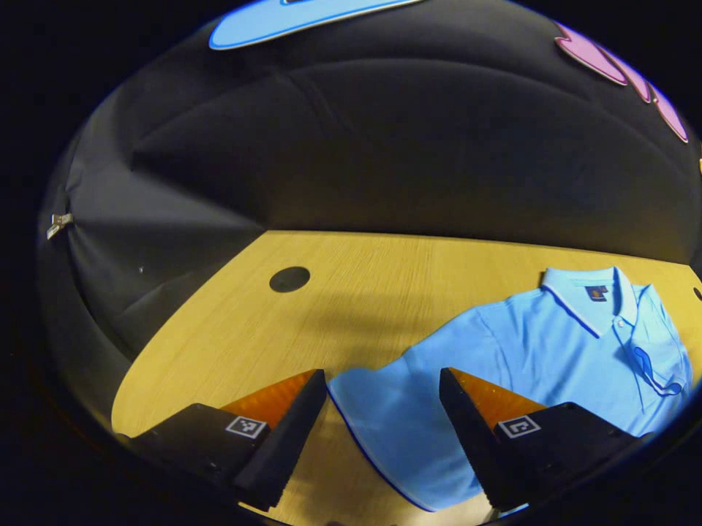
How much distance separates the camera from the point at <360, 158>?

Roughly 24.4 centimetres

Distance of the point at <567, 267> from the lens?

Roughly 22.5 centimetres

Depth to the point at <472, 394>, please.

Roughly 9.4 centimetres

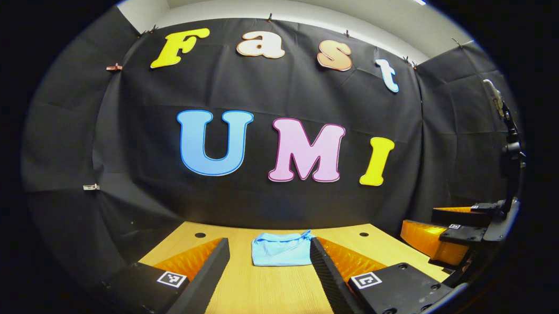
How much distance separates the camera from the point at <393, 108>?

Roughly 82.6 centimetres

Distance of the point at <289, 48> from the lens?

Roughly 72.7 centimetres

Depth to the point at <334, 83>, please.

Roughly 77.3 centimetres

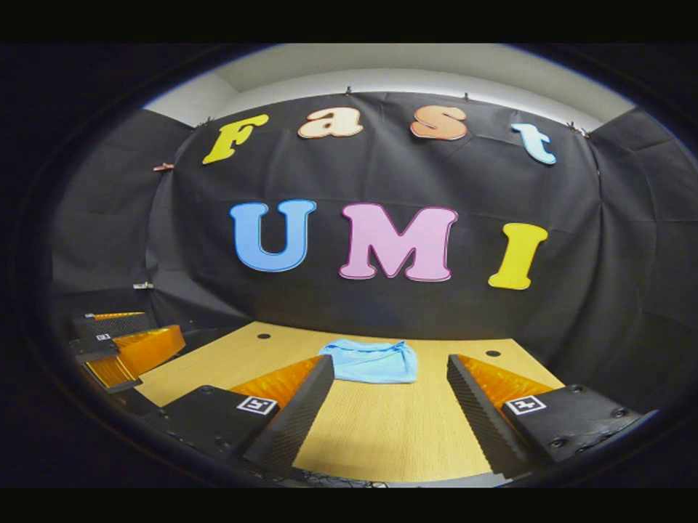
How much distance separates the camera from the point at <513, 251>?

Roughly 65.1 centimetres

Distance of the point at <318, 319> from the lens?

Roughly 86.7 centimetres

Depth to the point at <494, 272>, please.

Roughly 68.3 centimetres

